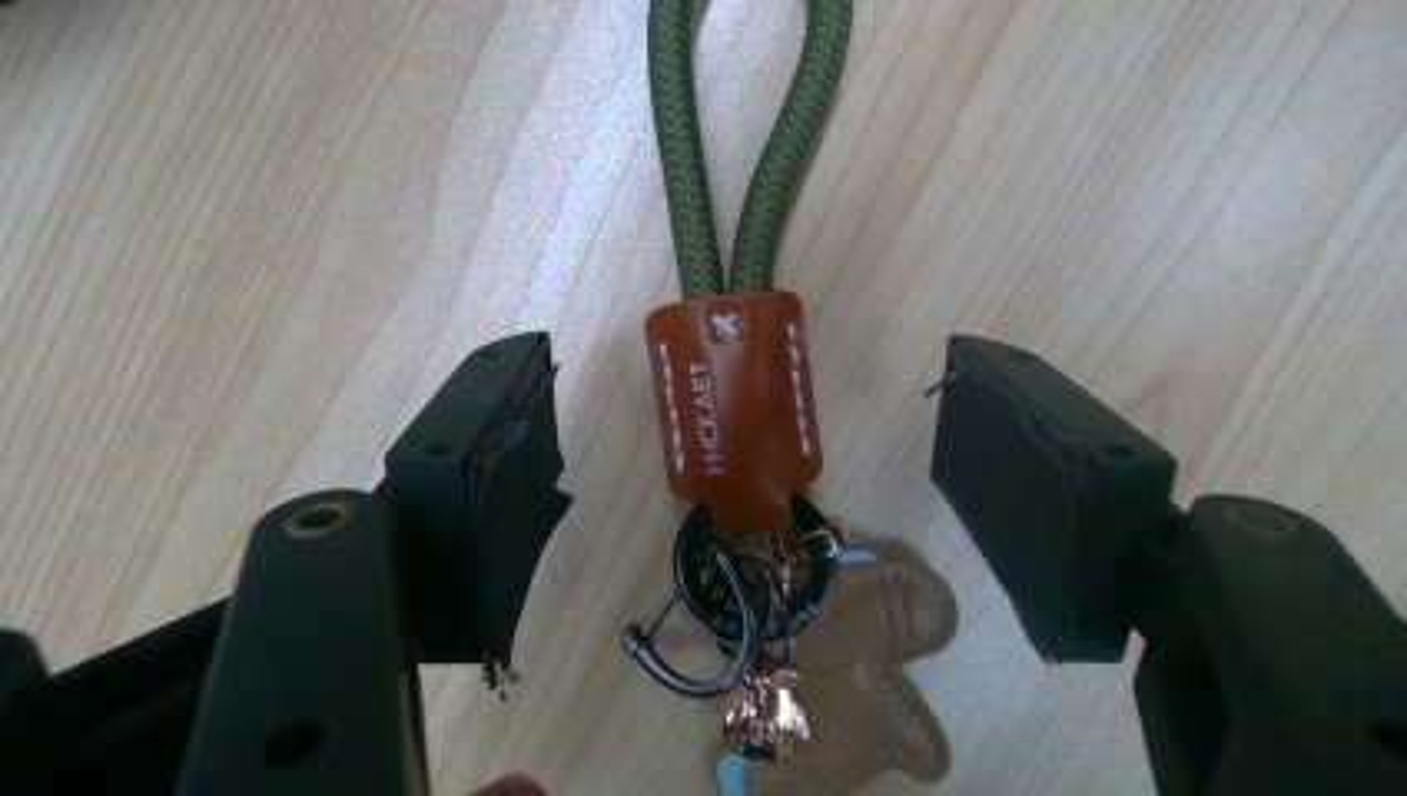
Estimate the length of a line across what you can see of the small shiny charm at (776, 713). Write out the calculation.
True size ≈ 1.4 cm
Edge pixels: (728, 713), (804, 713)
Size in the image = 804 - 728 = 76 px
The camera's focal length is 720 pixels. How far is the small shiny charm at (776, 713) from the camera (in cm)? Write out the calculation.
Distance from the camera = focal length × true size / size in the image = 720 × 1.4 / 76 = 13.3 cm
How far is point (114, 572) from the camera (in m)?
0.133
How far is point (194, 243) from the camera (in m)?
0.125
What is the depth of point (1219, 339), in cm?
12.5
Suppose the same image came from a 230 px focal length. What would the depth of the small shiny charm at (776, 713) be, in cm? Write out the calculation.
Distance from the camera = focal length × true size / size in the image = 230 × 1.4 / 76 = 4.2 cm
